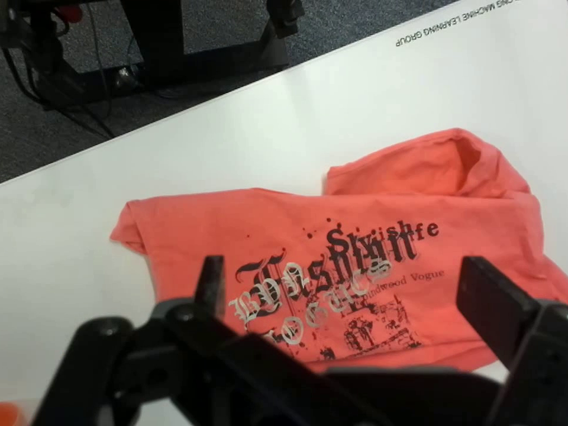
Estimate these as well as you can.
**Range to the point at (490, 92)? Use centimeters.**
48.4 centimeters

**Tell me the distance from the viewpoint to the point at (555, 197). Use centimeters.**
50.7 centimeters

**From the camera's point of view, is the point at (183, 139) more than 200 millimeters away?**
Yes

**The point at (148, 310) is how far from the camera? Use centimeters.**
42.7 centimeters

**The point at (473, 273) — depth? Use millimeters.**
153 millimeters

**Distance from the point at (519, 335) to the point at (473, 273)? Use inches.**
1.1 inches

